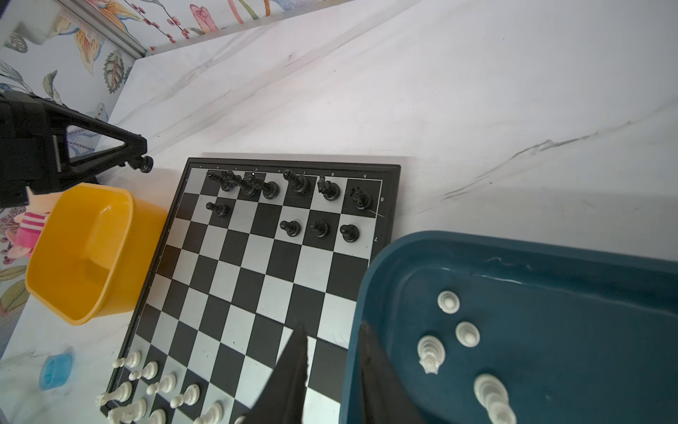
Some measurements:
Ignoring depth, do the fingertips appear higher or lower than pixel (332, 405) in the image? higher
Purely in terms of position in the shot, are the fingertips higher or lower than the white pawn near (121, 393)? higher
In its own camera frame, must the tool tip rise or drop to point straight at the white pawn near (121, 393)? down
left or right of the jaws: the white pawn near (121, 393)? left
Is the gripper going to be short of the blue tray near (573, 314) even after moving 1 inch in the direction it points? yes
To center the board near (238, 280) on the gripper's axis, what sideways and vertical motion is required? left 3.9 inches; down 4.1 inches
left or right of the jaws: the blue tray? right
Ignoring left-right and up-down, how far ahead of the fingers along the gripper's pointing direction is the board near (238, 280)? 5.4 inches
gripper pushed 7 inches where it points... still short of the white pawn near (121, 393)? no
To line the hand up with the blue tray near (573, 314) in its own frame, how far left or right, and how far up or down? right 6.7 inches; down 2.0 inches
